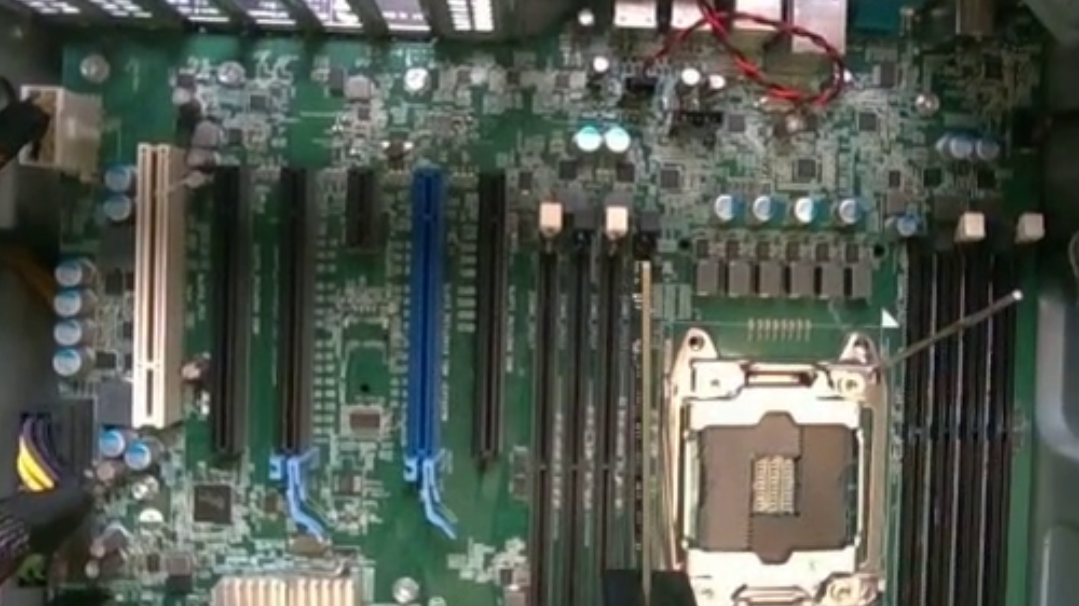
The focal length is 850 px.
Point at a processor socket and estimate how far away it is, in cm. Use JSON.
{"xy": [773, 445], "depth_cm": 28.2}
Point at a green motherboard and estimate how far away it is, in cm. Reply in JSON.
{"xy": [663, 208], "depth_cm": 28.1}
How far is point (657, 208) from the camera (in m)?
0.28
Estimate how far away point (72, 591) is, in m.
0.27
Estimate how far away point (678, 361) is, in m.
0.28
